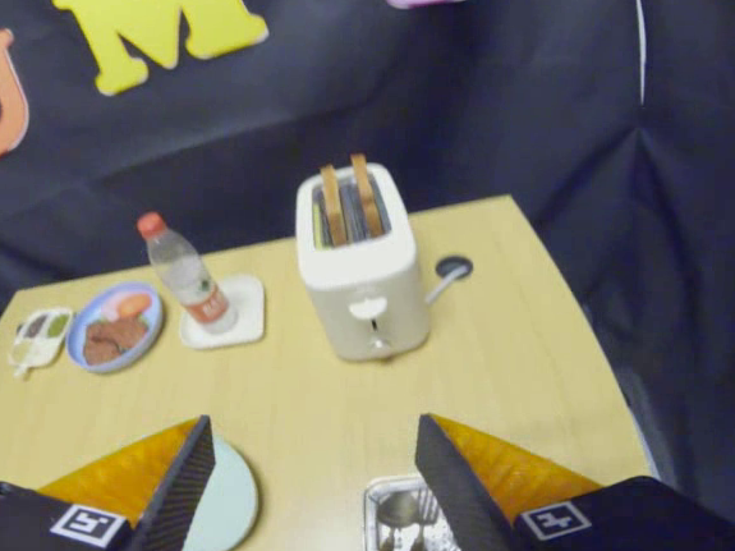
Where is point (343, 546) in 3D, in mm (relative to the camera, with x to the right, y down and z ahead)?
(-12, 314, 324)

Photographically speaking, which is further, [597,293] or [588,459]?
[597,293]

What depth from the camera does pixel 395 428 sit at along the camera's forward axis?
0.433 meters

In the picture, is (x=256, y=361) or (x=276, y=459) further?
(x=256, y=361)

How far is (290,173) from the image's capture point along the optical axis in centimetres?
75.6

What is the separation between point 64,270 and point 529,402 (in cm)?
102.9

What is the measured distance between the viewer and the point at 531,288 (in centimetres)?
54.9

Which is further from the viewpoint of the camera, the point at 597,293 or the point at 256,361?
the point at 597,293

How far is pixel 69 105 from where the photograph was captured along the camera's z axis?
0.577m

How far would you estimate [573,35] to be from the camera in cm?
57.1

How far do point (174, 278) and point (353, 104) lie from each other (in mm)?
462

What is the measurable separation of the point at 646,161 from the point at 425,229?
21.32 inches

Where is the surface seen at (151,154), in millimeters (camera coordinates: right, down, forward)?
(-412, -266, 683)

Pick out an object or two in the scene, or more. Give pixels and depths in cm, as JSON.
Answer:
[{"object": "red cap", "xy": [151, 225], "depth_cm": 43.0}, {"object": "small white tray", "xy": [40, 339], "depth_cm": 58.7}, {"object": "pale wooden bench", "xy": [306, 394], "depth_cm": 48.7}, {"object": "white two-slot toaster", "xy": [364, 266], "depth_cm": 39.6}, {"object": "pale mint-green round plate", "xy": [226, 503], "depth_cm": 36.8}, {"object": "white square coaster", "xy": [228, 317], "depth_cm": 57.3}]

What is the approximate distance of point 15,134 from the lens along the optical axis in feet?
1.906

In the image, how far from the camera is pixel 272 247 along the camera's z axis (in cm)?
72.5

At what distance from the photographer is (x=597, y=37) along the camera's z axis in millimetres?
565

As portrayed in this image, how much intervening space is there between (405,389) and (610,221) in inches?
28.52
